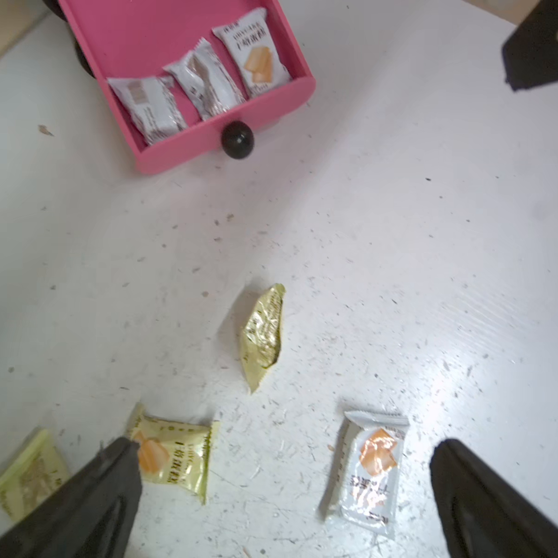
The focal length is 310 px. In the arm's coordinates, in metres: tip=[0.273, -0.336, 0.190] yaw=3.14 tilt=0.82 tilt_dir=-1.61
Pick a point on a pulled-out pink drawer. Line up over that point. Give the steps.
Pulled-out pink drawer: pixel (181, 145)
Going straight down, the gripper lands at: (280, 419)
Error right in the picture ≈ -0.088 m
Error up in the picture ≈ 0.212 m
Picture right, in the arm's axes = (cos(yaw), sin(yaw)) = (cos(3.14), sin(3.14)) = (-1.000, 0.002)
Picture up, in the arm's axes = (-sin(yaw), cos(yaw)) = (-0.002, -1.000)
Move = error right · picture right + error up · picture up = -0.088 · (-1.000, 0.002) + 0.212 · (-0.002, -1.000) = (0.088, -0.212) m
Goal = tip + move = (0.273, -0.336) + (0.088, -0.212) = (0.361, -0.548) m
Length of the move = √(0.088² + (-0.212)²) = 0.230 m
Lined up before the move (within 0.02 m)? 0.230 ≥ 0.02, so no
